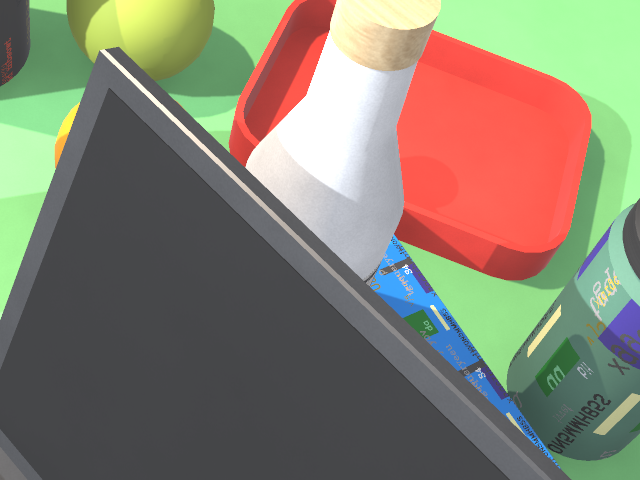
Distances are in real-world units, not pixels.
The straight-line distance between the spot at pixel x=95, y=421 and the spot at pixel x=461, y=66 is 33.8 cm.
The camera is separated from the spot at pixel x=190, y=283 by 32.7 cm.
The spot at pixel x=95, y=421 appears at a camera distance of 37.9 cm.
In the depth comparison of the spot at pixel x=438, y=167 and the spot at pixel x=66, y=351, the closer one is the spot at pixel x=66, y=351.
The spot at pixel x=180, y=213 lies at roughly 32.1 cm from the camera.
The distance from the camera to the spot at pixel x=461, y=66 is 61.7 cm.
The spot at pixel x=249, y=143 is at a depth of 53.0 cm.
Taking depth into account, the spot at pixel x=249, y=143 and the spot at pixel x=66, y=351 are 18.7 cm apart.
